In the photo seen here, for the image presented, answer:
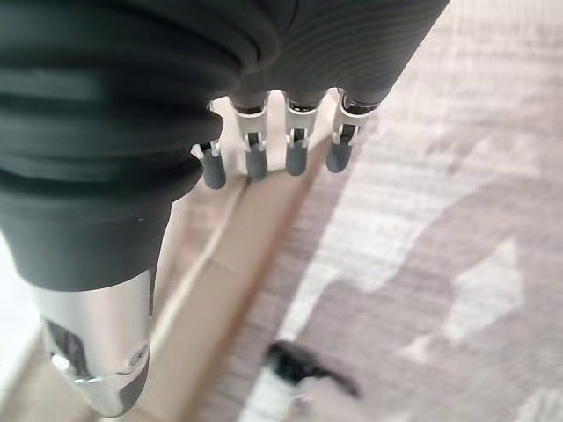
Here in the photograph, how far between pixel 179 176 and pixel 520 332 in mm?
765

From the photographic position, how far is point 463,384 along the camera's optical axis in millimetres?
541

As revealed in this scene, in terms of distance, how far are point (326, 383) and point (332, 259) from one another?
27.1 centimetres

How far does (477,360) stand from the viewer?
55.4 centimetres

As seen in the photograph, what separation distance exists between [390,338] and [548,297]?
340 millimetres

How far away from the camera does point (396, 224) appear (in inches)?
27.37

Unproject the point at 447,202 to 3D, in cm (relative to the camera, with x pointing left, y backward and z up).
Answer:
(-45.1, -69.7, 5.6)

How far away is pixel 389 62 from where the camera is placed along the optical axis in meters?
0.099

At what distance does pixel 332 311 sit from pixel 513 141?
0.662 m

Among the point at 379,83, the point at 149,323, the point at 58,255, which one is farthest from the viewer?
the point at 379,83

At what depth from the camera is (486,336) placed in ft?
1.862

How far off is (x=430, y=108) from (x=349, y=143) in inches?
33.06

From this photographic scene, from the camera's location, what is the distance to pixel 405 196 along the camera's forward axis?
719 millimetres

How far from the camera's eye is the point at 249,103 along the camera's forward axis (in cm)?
12.5

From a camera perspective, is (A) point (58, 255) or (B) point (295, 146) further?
(B) point (295, 146)

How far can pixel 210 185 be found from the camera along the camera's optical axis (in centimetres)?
15.4

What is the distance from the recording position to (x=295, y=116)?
0.462ft

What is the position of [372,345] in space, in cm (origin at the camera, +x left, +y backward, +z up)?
(-22.5, -59.8, -26.0)

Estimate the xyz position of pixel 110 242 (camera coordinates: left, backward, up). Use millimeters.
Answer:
(31, -55, -3)

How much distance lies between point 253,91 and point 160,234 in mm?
78

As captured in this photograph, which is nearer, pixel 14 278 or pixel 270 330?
pixel 14 278

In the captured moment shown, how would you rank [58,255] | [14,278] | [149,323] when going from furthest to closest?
1. [14,278]
2. [149,323]
3. [58,255]

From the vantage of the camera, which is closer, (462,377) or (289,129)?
(289,129)
